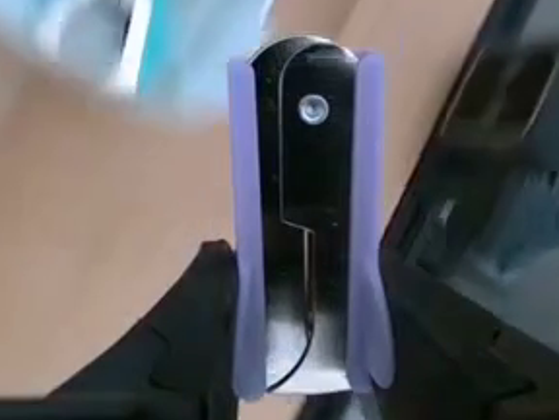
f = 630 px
- Range to the purple staple remover? (Unit: inches) Reply in plain English.
- The purple staple remover sits about 3.4 in away.
- would the purple staple remover be more than 2 in across
True or false?
- False.
- Sanity check: how long is the purple staple remover really? (Unit: inches) Reply in plain English.
- Best guess, 2.1 in.
